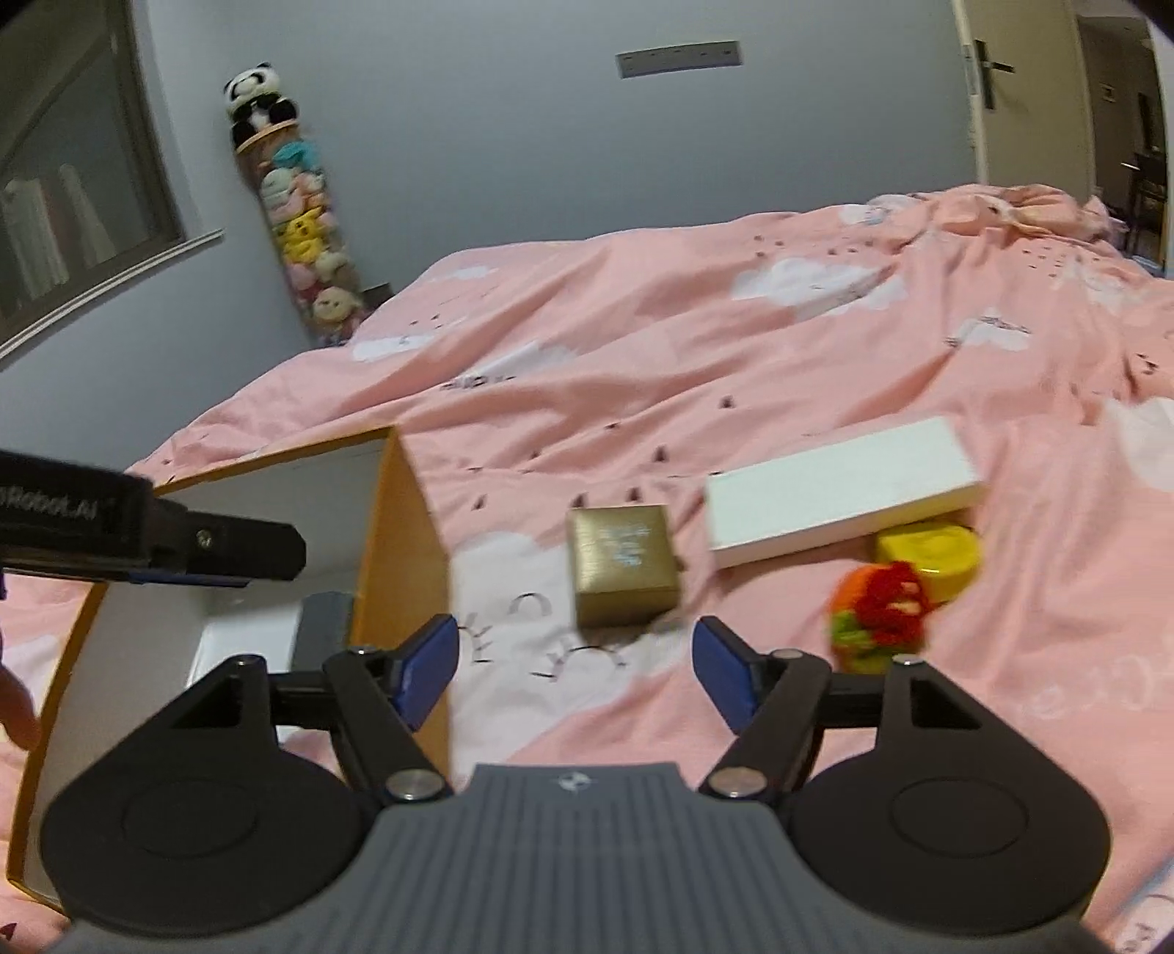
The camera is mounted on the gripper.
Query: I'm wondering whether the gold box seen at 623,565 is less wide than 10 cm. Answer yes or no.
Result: yes
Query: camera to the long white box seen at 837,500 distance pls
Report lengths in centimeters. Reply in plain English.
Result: The long white box seen at 837,500 has a depth from the camera of 27.0 cm.
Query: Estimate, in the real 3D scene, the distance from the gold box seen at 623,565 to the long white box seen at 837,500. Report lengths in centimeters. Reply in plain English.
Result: The segment joining the gold box seen at 623,565 and the long white box seen at 837,500 has a length of 12.3 cm.
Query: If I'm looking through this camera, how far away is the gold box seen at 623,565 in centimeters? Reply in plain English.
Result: The distance from the camera to the gold box seen at 623,565 comes out to 30.2 cm.
